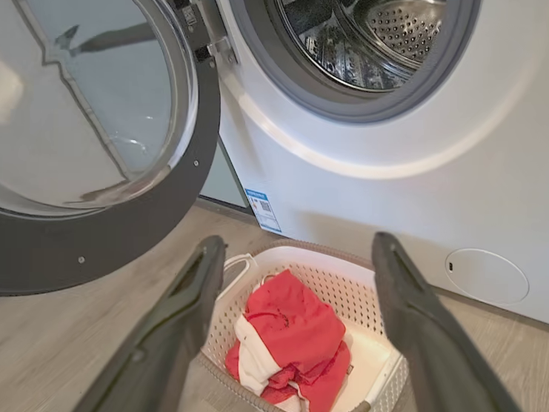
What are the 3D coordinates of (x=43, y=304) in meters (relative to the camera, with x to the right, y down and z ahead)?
(-0.568, 0.241, 0.927)

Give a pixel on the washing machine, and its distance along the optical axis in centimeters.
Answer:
(487,142), 37.9 centimeters

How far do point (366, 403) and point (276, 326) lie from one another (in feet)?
0.665

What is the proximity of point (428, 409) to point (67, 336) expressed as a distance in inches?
35.71

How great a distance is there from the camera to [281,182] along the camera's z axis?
68.6 cm

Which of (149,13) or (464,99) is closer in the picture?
(464,99)

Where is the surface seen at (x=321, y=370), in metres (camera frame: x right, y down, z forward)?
(0.065, 0.227, 0.510)

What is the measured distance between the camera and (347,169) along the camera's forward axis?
1.823 feet

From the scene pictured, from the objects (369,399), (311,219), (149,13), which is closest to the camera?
(369,399)

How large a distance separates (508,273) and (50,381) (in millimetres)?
819

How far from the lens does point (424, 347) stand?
70 millimetres

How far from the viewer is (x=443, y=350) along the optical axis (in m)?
0.068

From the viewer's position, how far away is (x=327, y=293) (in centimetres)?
61.5

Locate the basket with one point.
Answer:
(369,393)

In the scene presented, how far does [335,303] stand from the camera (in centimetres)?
61.9

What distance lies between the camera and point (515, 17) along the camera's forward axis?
11.94 inches

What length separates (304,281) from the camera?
632 millimetres

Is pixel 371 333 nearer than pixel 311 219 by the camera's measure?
Yes

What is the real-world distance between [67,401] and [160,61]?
61.8cm
